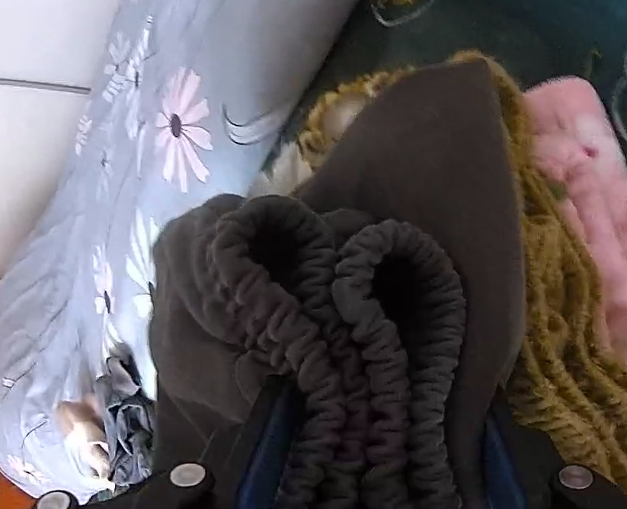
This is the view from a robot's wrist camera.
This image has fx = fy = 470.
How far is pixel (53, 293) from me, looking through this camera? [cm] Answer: Depth: 113.7 centimeters.
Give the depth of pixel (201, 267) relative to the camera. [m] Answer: It's roughly 0.112 meters from the lens.
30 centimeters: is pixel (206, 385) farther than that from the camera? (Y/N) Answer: N
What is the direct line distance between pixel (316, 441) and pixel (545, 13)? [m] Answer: They're about 0.254 meters apart.
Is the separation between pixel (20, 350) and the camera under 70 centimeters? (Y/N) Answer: N
